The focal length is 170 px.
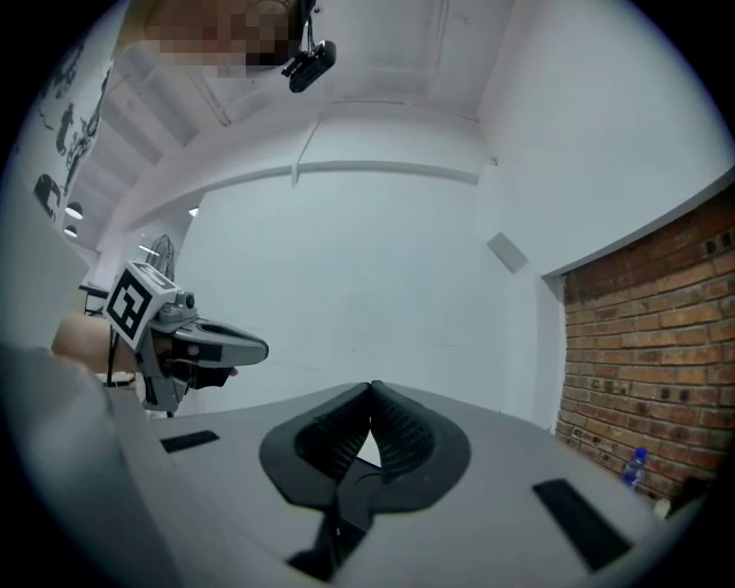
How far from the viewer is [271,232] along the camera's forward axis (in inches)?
42.14

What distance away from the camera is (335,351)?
2.901 feet

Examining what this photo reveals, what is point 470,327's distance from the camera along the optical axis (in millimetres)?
876

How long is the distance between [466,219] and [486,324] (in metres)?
0.687

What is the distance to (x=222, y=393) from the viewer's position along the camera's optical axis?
0.840 metres

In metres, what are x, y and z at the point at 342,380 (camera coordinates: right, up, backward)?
(-0.141, -0.470, -0.850)

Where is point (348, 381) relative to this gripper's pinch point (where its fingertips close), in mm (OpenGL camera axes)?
(-103, -421, -740)

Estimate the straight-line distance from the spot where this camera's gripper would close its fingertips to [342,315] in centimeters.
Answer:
83.3

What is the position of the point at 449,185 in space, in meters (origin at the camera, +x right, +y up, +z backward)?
(0.591, 0.786, -1.094)

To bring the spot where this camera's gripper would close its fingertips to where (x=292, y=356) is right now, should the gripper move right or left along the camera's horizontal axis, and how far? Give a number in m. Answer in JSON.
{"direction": "left", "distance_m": 0.425}

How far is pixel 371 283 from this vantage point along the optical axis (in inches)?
37.65

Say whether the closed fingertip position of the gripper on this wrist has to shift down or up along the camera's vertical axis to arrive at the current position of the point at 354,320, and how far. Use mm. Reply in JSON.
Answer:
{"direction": "down", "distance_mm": 103}

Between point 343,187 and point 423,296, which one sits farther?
point 343,187

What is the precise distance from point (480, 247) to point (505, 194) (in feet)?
1.420

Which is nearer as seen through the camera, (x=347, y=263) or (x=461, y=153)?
(x=347, y=263)

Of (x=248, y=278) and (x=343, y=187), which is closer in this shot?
(x=248, y=278)

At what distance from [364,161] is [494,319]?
1.380 m

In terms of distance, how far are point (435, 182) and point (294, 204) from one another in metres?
1.042

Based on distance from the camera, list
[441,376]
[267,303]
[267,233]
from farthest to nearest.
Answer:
[267,233], [267,303], [441,376]

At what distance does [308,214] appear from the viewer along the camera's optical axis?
108.3 cm

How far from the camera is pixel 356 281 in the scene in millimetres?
962

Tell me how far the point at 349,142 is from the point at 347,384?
1.739m

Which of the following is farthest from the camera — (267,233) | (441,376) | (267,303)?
(267,233)

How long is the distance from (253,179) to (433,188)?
152.6 centimetres

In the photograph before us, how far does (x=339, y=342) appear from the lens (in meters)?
0.894

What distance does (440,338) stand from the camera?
0.872 meters

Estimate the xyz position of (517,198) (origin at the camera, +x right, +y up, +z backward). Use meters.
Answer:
(0.997, 0.633, -0.870)
